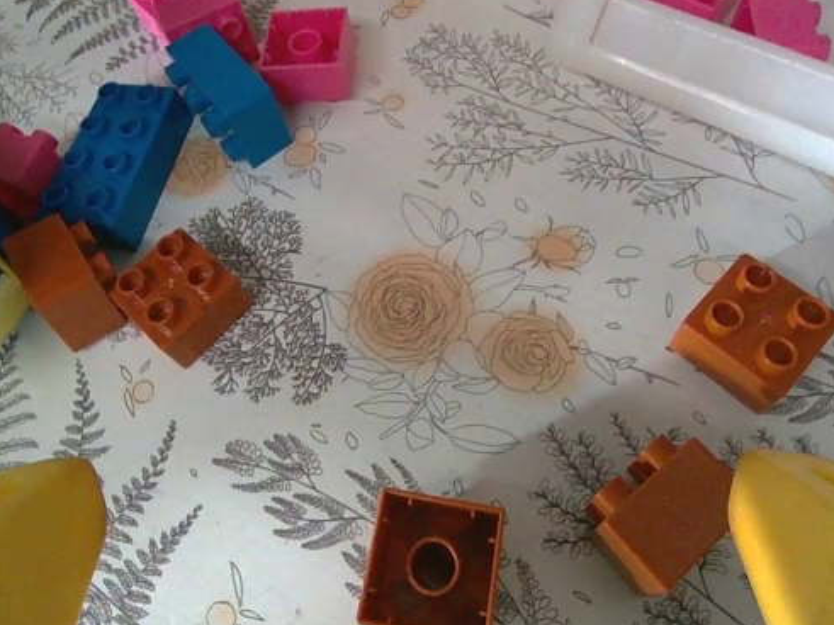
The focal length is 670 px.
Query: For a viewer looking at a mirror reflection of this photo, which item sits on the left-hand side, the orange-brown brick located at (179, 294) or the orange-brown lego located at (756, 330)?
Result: The orange-brown lego.
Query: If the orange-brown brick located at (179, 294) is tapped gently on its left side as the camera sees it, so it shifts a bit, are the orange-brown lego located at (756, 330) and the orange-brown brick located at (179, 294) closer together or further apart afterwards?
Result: Closer together.
